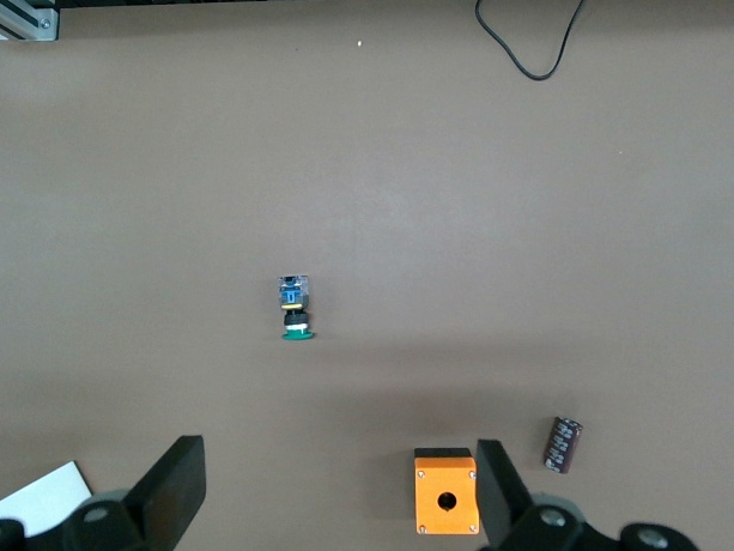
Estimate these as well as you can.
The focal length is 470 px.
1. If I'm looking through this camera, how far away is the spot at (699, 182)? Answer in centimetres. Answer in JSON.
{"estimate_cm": 56.0}
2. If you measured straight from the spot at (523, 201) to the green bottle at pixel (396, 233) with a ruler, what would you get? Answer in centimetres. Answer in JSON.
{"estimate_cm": null}
